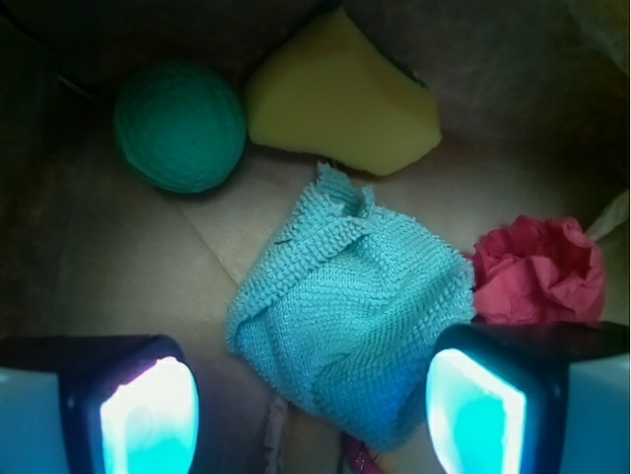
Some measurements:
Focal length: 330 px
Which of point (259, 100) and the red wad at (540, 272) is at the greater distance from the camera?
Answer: Point (259, 100)
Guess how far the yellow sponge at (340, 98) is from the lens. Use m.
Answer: 0.104 m
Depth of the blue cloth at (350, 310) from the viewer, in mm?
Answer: 99 mm
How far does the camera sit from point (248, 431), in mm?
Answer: 110 mm
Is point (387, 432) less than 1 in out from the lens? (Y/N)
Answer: N
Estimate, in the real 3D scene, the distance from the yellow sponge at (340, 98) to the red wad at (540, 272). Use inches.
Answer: 3.1 in
